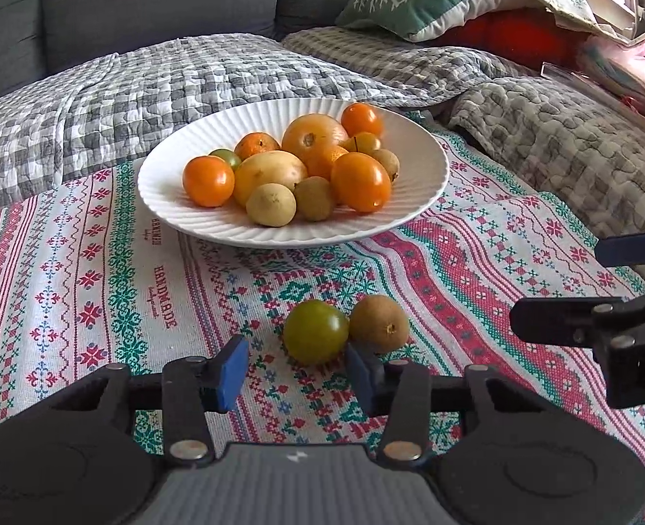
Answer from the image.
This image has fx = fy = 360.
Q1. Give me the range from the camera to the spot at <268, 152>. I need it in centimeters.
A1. I'd say 22.8cm.

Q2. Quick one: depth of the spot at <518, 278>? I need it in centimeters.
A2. The depth is 20.5cm.

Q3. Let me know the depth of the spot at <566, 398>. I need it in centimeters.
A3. Around 14.0cm.

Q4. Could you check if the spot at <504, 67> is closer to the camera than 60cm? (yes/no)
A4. Yes

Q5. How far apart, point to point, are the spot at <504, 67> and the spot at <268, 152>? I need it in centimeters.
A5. It's about 40.9cm.

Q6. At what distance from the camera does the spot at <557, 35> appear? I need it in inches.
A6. It's about 15.7in away.

